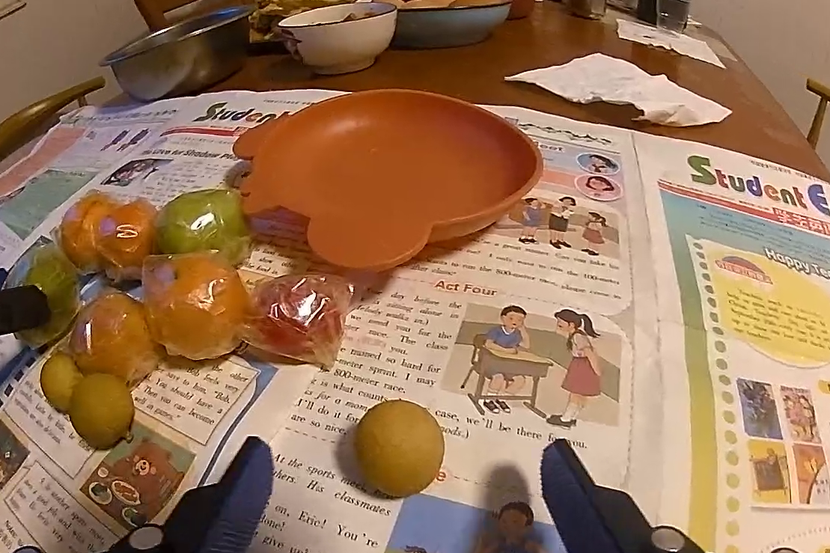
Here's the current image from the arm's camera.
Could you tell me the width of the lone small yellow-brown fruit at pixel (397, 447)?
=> About 0.026 metres
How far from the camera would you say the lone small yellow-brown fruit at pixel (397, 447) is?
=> About 0.119 metres
